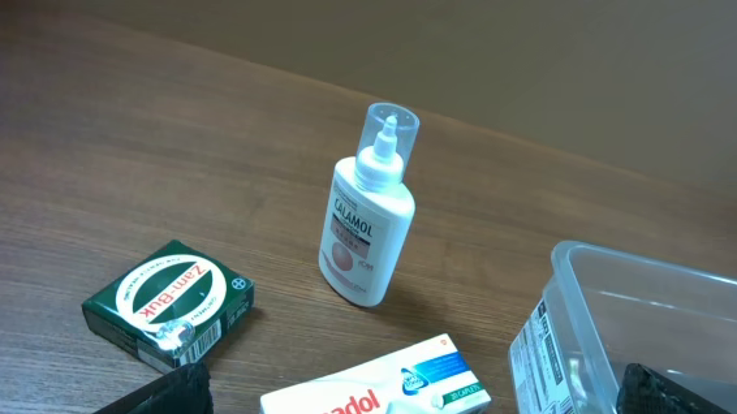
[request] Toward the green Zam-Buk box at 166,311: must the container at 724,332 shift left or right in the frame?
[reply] Left
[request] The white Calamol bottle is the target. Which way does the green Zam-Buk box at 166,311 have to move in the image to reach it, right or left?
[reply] Right
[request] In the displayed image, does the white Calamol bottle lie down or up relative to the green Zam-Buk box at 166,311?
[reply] Up
